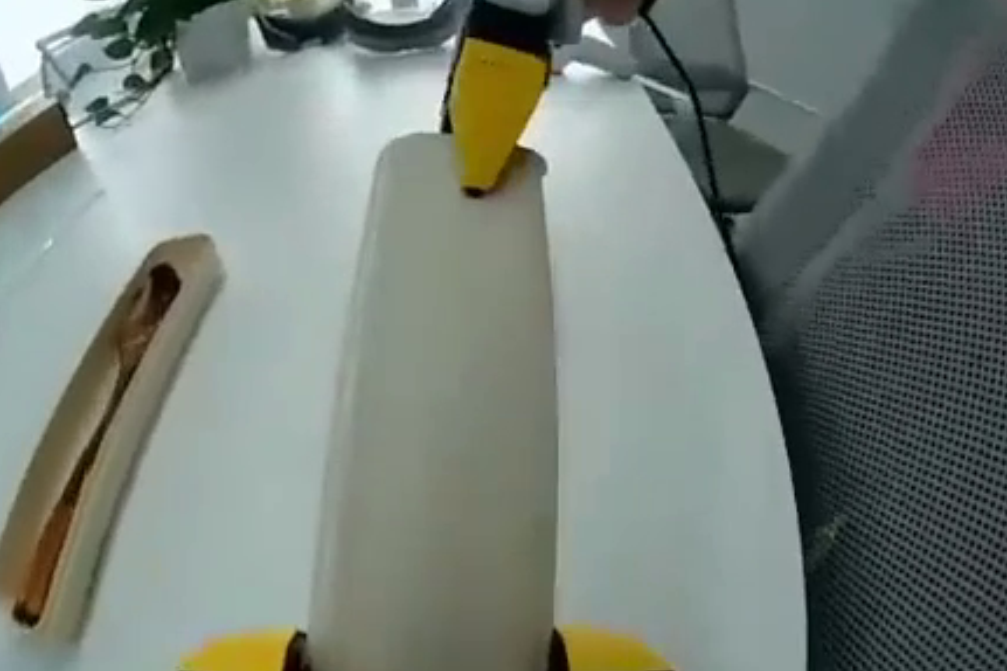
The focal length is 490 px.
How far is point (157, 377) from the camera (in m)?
0.217
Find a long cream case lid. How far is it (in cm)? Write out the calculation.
Position in the image: (433, 541)
Edges: (318, 522), (554, 538)
Apparent size = √((554 - 318)² + (538 - 522)²) = 237 px
Real size ≈ 5.3 cm
Depth = focal length · real size / apparent size = 490 · 5.3 / 237 = 11.0 cm
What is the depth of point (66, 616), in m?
0.150
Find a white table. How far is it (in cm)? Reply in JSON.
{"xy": [251, 541], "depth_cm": 17.7}
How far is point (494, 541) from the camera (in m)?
0.102
